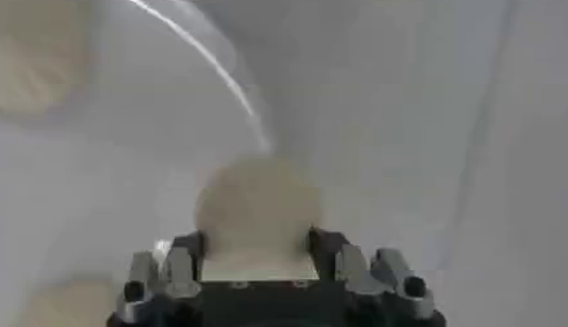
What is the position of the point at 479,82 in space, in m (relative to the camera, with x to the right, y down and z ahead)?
(0.176, -0.074, 0.397)

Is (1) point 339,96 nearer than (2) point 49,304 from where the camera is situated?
No

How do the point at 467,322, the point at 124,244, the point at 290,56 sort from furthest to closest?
1. the point at 467,322
2. the point at 290,56
3. the point at 124,244

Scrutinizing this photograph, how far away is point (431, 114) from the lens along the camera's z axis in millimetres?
380

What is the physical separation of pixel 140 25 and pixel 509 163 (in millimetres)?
358

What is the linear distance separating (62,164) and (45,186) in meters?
0.018

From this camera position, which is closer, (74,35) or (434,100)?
(74,35)

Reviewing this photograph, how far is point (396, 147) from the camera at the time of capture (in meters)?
0.370

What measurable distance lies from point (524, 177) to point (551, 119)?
6.5cm

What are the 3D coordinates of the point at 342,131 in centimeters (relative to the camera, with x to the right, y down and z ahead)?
(4.6, -2.6, 34.6)

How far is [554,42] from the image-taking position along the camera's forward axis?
428mm

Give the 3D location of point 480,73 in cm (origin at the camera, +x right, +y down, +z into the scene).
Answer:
(17.7, -8.3, 39.7)

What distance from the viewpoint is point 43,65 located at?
9.56 inches

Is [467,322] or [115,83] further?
[467,322]

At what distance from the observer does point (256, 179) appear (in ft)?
0.675

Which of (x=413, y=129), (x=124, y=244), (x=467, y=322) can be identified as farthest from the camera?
(x=467, y=322)

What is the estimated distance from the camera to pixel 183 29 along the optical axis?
0.866 feet

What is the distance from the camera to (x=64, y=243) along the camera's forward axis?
26.8 centimetres

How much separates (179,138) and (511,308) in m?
0.373

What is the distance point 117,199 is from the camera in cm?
27.8

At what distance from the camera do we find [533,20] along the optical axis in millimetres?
414

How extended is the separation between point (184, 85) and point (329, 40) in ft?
0.407

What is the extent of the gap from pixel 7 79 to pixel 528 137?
0.448 m
